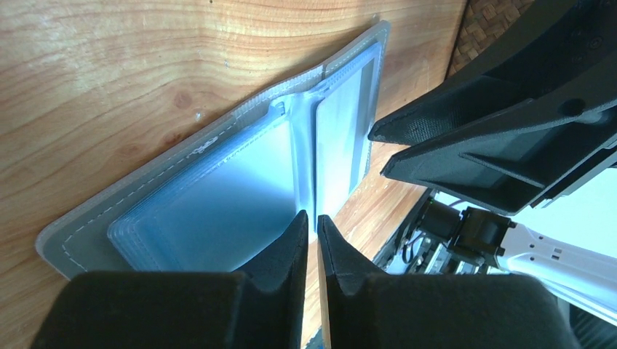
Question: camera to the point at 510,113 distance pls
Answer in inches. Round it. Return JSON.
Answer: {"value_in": 6}

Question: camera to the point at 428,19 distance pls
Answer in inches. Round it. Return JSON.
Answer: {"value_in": 9}

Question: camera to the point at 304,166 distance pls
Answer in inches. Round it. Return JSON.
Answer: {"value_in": 5}

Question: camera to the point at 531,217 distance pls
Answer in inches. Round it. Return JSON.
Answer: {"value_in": 29}

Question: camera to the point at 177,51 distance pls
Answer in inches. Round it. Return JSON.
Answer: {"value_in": 3}

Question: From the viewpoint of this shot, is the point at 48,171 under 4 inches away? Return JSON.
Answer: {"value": true}

